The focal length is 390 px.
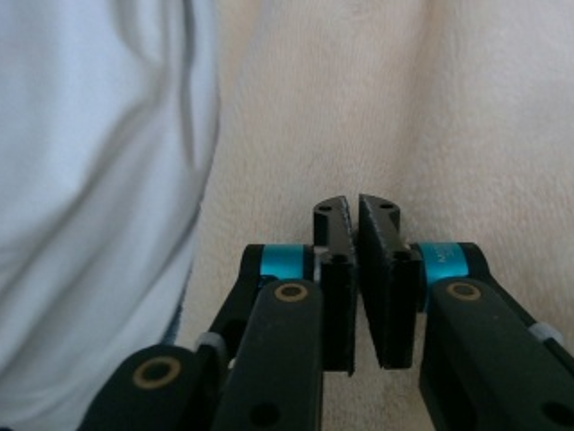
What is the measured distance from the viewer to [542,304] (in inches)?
4.75

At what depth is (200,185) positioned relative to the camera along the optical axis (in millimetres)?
193

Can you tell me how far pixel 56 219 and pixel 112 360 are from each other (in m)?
0.077

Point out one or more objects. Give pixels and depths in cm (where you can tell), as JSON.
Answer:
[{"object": "wrinkled white cloth", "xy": [49, 180], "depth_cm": 17.0}, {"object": "towel", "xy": [515, 135]}]

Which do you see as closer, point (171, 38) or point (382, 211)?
point (382, 211)

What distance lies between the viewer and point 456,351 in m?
0.059

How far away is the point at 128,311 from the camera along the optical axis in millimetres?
196

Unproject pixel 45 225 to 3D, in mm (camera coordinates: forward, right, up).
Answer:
(172, -103, -4)

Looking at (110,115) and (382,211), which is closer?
(382,211)

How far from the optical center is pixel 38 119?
0.170 metres

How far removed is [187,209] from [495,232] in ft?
0.437

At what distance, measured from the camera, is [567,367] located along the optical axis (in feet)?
0.190

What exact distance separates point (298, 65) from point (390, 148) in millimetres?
54

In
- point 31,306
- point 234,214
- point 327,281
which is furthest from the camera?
point 31,306

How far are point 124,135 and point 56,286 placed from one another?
0.078m

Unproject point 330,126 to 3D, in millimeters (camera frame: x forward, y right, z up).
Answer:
(163, 19, 37)

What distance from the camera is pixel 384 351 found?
0.274 ft

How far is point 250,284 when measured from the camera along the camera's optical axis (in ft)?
0.282
